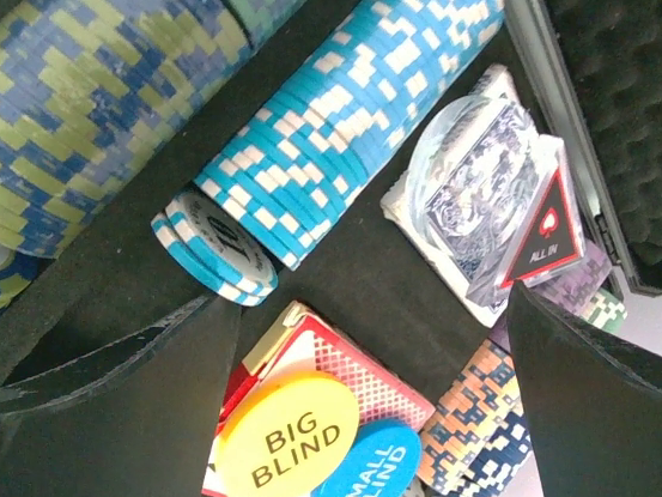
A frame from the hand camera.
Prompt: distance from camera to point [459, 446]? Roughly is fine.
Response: 23 centimeters

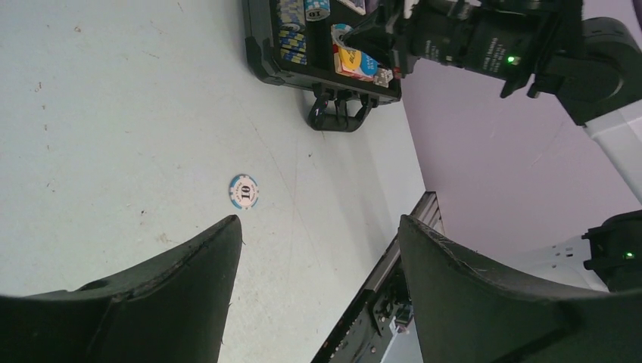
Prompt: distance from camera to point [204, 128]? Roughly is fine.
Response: 35 centimeters

